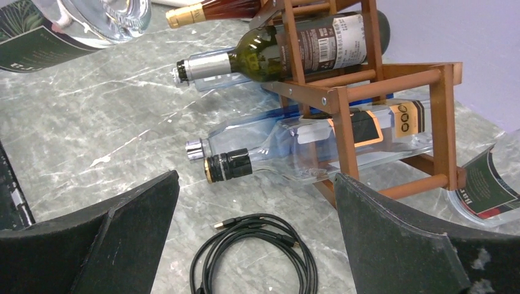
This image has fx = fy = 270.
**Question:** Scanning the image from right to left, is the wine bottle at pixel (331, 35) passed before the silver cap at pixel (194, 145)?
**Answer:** yes

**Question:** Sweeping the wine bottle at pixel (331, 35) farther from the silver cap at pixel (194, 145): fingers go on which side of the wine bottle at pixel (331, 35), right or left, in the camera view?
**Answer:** left

